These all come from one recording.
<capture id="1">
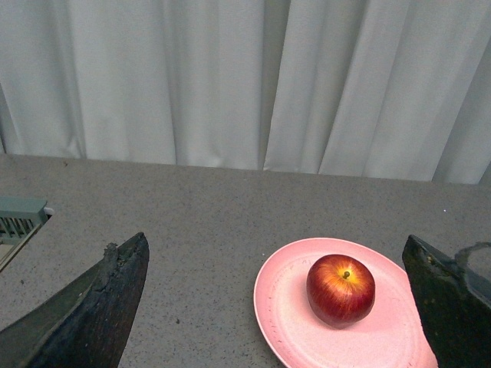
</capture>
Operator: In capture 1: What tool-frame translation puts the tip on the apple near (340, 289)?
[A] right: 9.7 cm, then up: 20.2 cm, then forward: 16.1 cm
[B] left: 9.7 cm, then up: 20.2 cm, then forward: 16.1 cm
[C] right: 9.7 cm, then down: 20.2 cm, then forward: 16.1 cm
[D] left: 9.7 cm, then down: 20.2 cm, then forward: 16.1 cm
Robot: C
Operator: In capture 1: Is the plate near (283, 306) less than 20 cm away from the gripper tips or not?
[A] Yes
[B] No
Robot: B
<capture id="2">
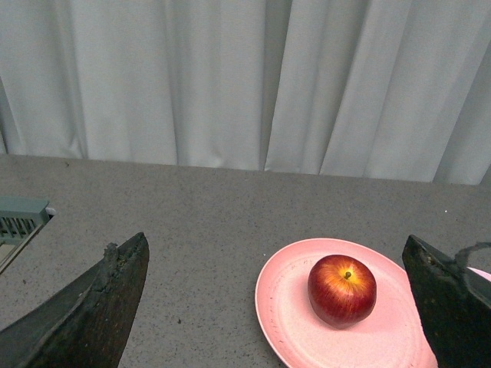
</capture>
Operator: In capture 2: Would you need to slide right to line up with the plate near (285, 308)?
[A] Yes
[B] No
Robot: A
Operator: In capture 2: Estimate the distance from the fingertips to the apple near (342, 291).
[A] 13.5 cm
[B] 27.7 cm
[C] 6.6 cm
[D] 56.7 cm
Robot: B
